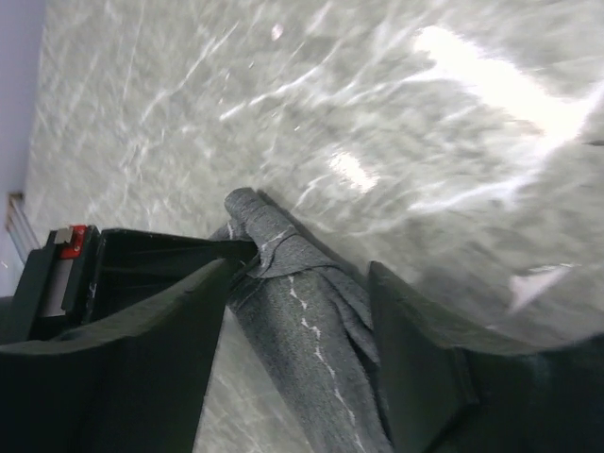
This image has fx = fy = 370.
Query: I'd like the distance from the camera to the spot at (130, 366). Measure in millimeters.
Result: The spot at (130, 366) sits about 72 mm away.
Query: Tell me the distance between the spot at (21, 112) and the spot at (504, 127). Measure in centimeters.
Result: Somewhere around 58 cm.
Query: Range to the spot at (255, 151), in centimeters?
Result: Roughly 23 cm.
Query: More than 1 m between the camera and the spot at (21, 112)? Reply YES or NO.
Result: NO
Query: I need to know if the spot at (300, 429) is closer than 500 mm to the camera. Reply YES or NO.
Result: YES
